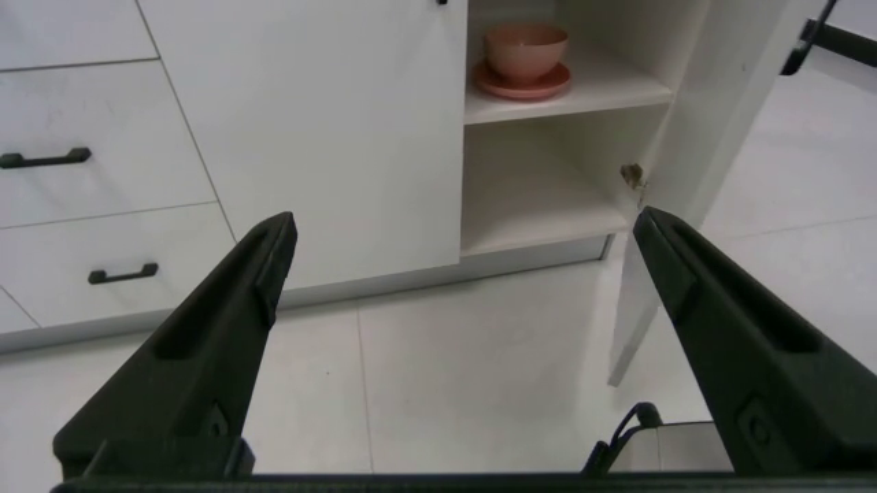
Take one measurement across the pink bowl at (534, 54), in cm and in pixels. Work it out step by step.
Actual size ≈ 12.5 cm
Edge pixels: (485, 54), (562, 54)
Size in the image = 562 - 485 = 77 px
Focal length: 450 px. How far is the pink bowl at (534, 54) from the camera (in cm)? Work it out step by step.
Depth = focal length × actual size / size in the image = 450 × 12.5 / 77 = 73.1 cm
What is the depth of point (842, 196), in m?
1.223
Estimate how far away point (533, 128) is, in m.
1.149
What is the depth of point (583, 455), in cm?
71.4
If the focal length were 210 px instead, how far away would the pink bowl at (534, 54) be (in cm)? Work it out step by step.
Depth = focal length × actual size / size in the image = 210 × 12.5 / 77 = 34.1 cm
